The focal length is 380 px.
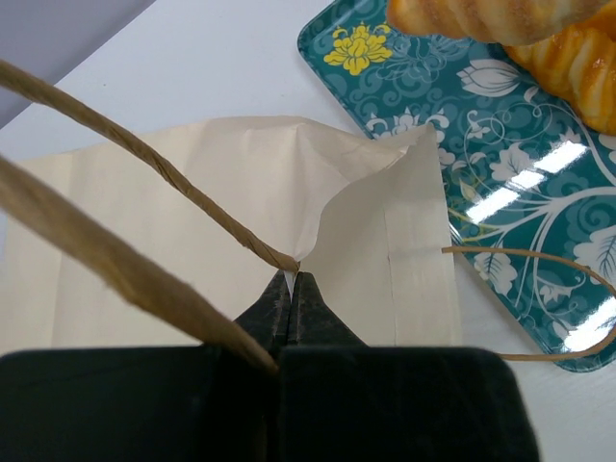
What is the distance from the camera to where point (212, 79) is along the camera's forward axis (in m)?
0.399

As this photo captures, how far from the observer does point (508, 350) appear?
288mm

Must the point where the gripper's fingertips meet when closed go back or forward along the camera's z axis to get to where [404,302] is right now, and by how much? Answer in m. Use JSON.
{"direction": "forward", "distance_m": 0.152}

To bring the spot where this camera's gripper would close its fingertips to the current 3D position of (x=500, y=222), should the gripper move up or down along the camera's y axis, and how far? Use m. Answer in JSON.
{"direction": "up", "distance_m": 0.027}

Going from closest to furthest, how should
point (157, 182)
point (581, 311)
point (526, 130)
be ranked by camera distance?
point (581, 311), point (526, 130), point (157, 182)

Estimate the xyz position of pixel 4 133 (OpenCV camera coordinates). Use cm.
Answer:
(-38.6, -13.0, 46.9)

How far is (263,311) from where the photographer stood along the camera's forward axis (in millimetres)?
101

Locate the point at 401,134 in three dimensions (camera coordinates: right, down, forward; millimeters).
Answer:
(79, -89, 326)

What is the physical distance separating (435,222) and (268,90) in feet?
0.692

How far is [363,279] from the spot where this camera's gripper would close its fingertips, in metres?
0.169

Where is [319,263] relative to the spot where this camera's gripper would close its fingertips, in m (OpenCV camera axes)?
(0.013, 0.006, 0.166)

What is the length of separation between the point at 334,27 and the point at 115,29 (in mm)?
275

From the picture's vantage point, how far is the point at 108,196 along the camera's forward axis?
0.393 m

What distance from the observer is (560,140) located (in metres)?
0.299

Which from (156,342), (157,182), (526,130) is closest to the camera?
(526,130)

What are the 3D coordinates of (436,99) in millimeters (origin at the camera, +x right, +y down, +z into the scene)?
(111, -120, 330)

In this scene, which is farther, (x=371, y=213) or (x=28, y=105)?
(x=28, y=105)

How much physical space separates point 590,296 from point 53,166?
0.542 m

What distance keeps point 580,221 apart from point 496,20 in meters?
0.189

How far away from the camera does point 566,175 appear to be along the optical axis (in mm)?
294

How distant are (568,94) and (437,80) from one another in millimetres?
102

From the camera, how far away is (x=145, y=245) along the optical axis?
366mm

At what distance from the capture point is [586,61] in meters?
0.268

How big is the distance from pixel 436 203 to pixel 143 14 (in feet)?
1.320

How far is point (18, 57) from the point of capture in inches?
16.86

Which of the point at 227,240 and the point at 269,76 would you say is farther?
the point at 269,76

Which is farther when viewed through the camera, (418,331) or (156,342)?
(156,342)
